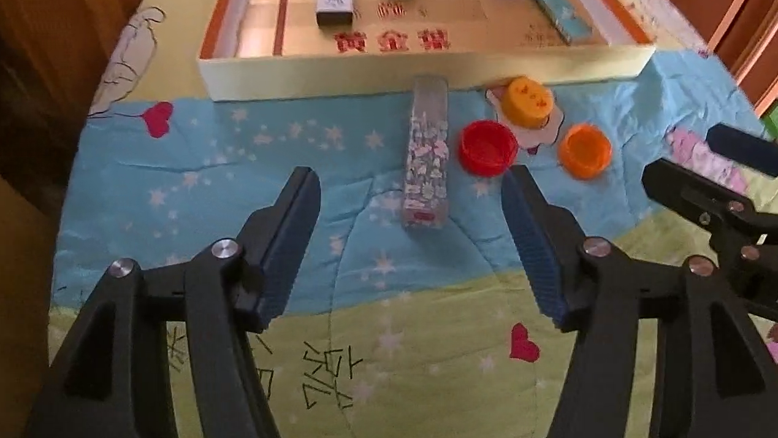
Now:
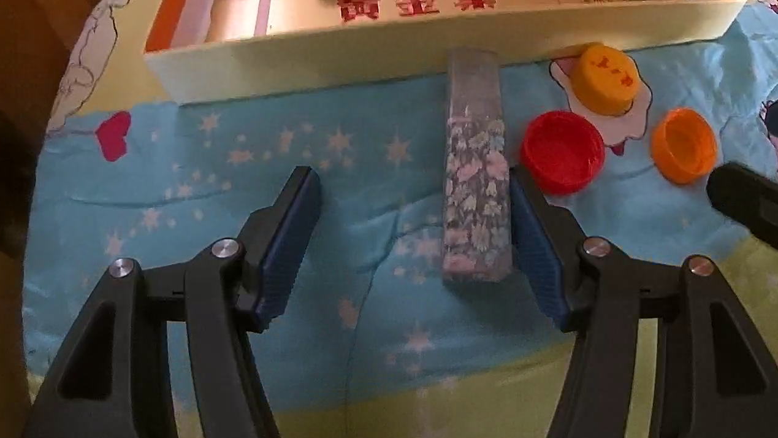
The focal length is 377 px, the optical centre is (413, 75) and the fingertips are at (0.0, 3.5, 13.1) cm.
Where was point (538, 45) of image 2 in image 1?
[479, 76]
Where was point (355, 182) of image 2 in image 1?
[344, 159]
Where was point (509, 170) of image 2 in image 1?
[449, 153]
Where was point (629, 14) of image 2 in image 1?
[552, 57]
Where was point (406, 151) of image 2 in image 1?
[380, 140]
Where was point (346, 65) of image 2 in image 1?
[340, 82]
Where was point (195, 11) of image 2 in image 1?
[227, 33]
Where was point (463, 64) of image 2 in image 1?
[424, 86]
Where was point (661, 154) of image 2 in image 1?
[565, 156]
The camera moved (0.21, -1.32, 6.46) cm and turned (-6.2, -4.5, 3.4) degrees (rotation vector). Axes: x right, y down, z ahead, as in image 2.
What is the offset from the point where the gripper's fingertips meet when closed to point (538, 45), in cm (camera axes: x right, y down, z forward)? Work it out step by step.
Same point in image 1: (479, 76)
Lens distortion: too large to triangulate
Estimated depth ≈ 14.7 cm
Right of the camera ≈ 5.1 cm
Down from the camera ≈ -1.2 cm
From the fingertips = (right, down, depth) − fingertips = (5.1, -1.2, 14.7) − (0.0, 3.5, 13.1) = (5.1, -4.7, 1.6) cm
If I closed now, would that point be between the fingertips? no
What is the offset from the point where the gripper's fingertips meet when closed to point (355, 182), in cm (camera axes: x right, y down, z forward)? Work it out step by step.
Same point in image 1: (344, 159)
Lens distortion: small
With the camera's turn undone = (344, 159) rotated by (6.2, 4.5, -3.4) degrees = (379, 119)
Shift in y = 119 − 182 = -63 px
Pixels from centre = 119 − 75 = 44 px
Depth = (focal length × move down − pixels from centre × move ahead) / shift = (377 × (-1.32) − 44 × 6.46) / (-63) = (-497.64 − 284.24) / (-63) = -781.88 / (-63) = 12.4 cm
Right of the camera = (x − centre x) × depth / focal length = (355 − 413) × 12.4 / 377 = -1.9 cm
Down from the camera = (y − centre y) × depth / focal length = (182 − 75) × 12.4 / 377 = 3.5 cm
From the fingertips = (right, down, depth) − fingertips = (-1.9, 3.5, 12.4) − (0.0, 3.5, 13.1) = (-1.9, 0.0, -0.7) cm
If I closed now, would that point be between the fingertips? yes
